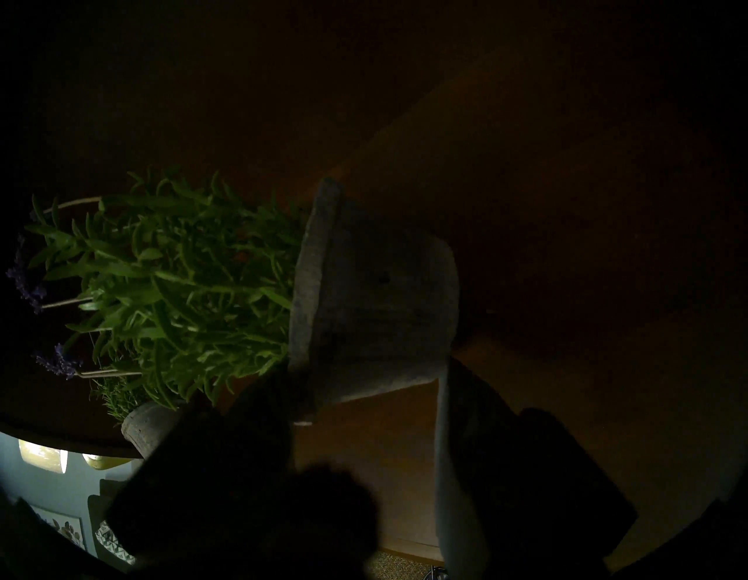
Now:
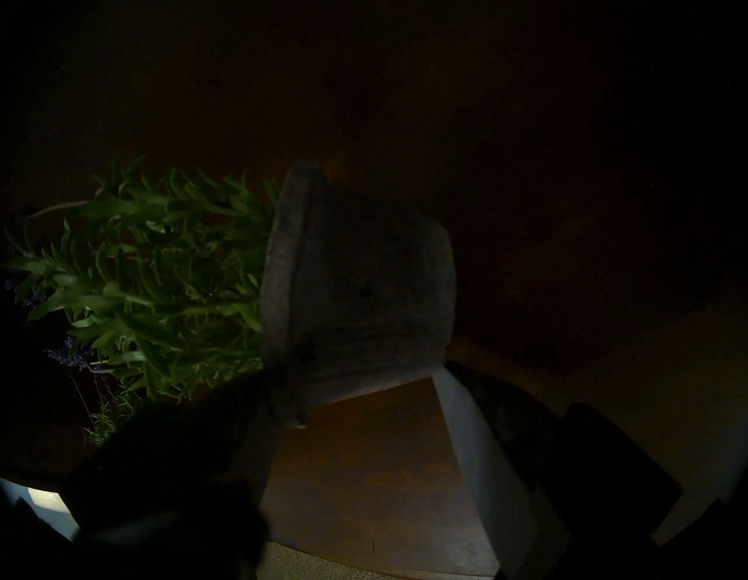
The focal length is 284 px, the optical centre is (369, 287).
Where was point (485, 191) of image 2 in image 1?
[601, 138]
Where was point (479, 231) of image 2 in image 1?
[597, 175]
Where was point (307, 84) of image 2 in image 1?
[406, 23]
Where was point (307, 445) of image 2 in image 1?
[360, 408]
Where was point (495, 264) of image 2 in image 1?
[617, 208]
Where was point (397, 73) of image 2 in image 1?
[497, 29]
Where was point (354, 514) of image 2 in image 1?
[415, 488]
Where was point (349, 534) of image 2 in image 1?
[406, 513]
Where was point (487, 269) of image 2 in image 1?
[608, 213]
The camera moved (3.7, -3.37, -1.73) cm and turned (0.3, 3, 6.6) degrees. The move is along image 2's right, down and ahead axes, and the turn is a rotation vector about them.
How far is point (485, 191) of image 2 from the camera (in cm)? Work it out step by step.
Same point in image 1: (601, 138)
Lens distortion: too large to triangulate
Depth by eye: about 13.5 cm
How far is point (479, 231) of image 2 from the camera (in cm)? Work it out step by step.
Same point in image 1: (597, 175)
Lens distortion: too large to triangulate
Depth by eye: about 13.4 cm
